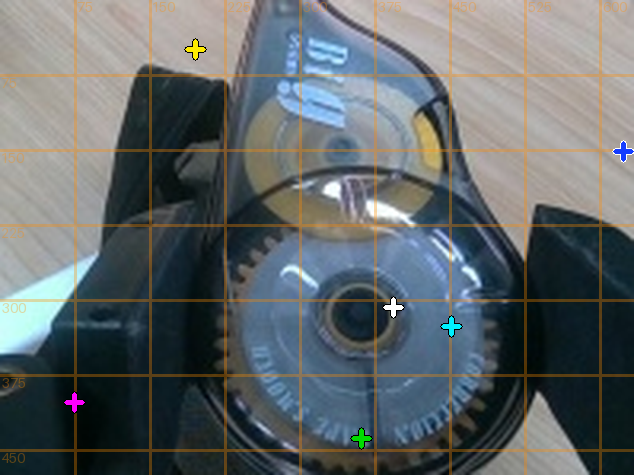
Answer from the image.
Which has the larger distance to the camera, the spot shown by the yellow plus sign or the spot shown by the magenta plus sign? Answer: The spot shown by the yellow plus sign
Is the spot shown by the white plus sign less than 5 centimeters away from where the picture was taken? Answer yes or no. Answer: No
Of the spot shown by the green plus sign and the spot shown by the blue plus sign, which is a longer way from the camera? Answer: The spot shown by the blue plus sign
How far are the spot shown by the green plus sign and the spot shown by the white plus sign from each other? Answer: Roughly 1.7 centimeters
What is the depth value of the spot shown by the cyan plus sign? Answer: Roughly 9.1 centimeters
